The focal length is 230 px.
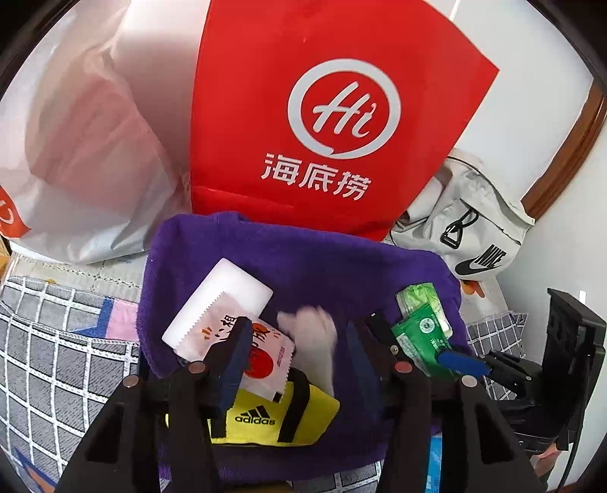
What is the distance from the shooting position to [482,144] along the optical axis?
0.899 ft

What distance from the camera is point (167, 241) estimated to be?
6.76 inches

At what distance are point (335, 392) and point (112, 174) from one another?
0.249 meters

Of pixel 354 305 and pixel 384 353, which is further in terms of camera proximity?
pixel 354 305

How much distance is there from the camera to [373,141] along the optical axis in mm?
161

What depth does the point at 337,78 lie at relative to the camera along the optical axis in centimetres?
11.9

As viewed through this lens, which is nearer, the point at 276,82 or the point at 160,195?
the point at 276,82

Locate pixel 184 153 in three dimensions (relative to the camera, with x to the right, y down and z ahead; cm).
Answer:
(-12.4, -11.8, 20.8)

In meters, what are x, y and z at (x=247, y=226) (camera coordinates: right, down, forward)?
(-0.047, -0.033, 0.205)

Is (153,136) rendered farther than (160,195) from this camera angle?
No

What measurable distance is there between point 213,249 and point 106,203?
0.106 metres

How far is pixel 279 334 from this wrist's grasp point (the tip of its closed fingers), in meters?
0.028

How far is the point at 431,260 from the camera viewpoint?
0.889ft

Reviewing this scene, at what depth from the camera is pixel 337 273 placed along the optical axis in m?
0.248

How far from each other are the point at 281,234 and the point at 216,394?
16.7 cm

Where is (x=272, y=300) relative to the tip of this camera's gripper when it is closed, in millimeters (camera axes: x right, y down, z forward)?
(-24, -1, 79)

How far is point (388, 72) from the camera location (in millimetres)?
112

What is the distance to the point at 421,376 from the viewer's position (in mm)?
68

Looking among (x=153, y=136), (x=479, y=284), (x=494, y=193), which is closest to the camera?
(x=153, y=136)

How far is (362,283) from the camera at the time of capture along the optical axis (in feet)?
0.829

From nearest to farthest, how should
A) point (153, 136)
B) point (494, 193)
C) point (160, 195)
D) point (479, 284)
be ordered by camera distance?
point (153, 136), point (160, 195), point (494, 193), point (479, 284)

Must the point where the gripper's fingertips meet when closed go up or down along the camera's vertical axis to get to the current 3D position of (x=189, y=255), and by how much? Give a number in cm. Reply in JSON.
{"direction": "up", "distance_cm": 4.2}

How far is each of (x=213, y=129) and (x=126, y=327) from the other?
17.6 cm

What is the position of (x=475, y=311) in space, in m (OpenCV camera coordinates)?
(0.304, 0.083, 0.313)

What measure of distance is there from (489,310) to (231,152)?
489mm

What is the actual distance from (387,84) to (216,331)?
0.201 meters

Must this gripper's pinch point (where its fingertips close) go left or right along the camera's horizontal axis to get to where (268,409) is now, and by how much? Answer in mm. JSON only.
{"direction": "left", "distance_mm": 19}
